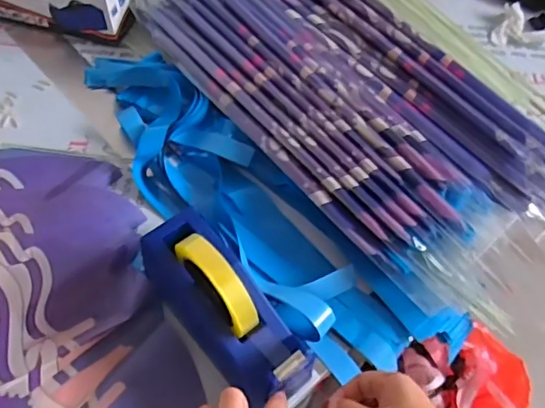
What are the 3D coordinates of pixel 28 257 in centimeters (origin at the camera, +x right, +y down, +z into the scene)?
(-26.6, 5.8, 63.4)

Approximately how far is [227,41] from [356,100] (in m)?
0.207

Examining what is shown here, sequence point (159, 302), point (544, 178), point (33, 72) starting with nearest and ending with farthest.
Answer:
point (159, 302), point (544, 178), point (33, 72)

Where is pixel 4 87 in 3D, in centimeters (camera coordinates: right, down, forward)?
(-37.5, -16.4, 80.4)

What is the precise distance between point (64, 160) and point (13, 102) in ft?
0.427

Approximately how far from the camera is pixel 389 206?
2.100ft

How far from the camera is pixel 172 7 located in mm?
832

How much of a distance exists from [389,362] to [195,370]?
0.210 meters

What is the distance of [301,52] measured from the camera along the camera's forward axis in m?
0.771

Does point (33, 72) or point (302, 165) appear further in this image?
point (33, 72)

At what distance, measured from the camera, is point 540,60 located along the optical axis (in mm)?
906

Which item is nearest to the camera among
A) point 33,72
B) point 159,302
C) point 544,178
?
point 159,302

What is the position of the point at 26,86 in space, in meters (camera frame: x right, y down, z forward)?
(-0.345, -0.166, 0.802)

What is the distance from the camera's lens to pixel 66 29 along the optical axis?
0.854 metres

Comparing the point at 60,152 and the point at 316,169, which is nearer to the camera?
the point at 316,169

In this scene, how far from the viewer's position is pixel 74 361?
586mm

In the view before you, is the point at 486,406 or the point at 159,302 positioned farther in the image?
the point at 486,406

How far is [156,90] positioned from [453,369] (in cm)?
67.9

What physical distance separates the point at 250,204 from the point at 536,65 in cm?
54.5

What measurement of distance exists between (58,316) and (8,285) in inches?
2.53

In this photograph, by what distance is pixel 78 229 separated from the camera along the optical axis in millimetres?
659

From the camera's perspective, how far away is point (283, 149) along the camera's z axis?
2.277 feet

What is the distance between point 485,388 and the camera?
93.6 cm
